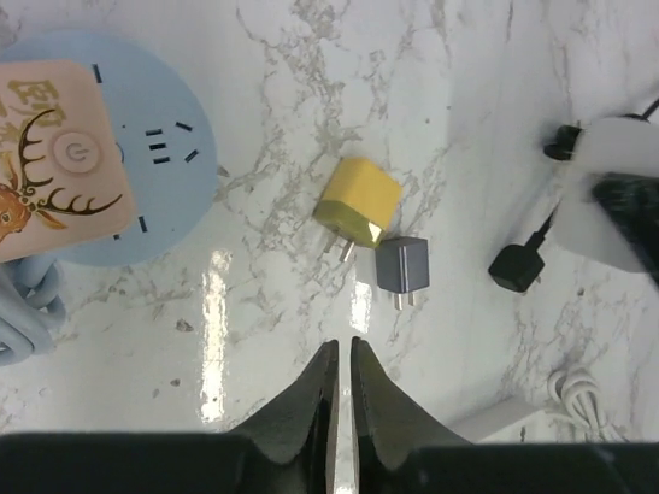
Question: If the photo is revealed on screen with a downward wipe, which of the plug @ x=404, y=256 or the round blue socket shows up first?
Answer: the round blue socket

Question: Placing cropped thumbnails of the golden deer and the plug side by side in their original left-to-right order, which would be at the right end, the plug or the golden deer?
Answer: the plug

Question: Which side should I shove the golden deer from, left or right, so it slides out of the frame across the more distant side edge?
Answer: left

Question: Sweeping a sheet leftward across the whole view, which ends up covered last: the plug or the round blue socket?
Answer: the round blue socket

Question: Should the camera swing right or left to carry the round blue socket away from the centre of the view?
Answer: right

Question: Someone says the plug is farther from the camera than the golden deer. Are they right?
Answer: yes

